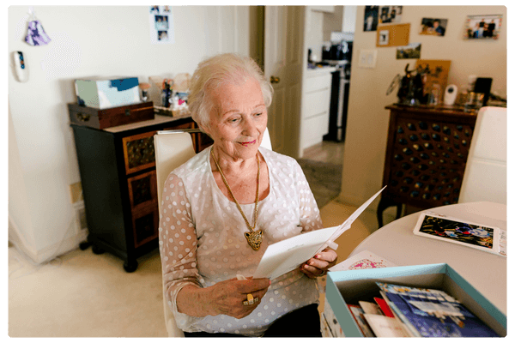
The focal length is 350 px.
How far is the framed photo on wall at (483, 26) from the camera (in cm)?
216.8
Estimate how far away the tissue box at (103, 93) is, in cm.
201.0
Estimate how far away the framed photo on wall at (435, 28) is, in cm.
232.0
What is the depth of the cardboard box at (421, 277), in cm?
62.8
